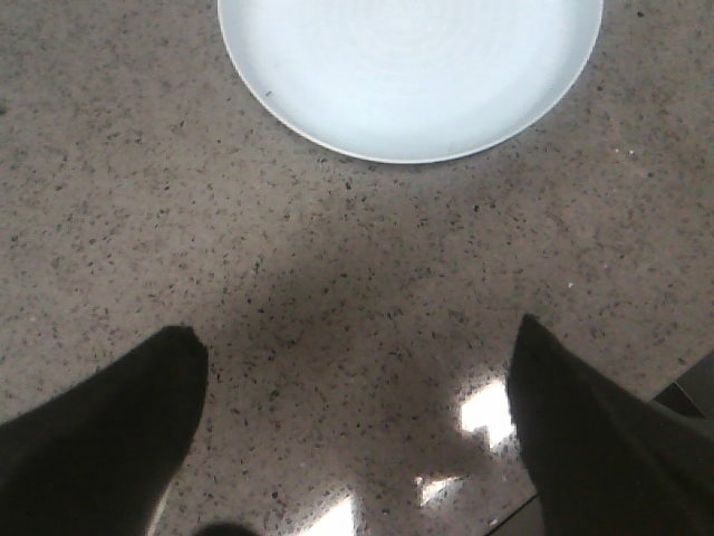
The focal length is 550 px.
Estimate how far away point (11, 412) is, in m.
0.25
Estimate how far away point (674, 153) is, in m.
0.26
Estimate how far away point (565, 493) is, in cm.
9.0
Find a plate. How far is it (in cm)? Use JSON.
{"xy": [380, 80], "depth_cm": 27.4}
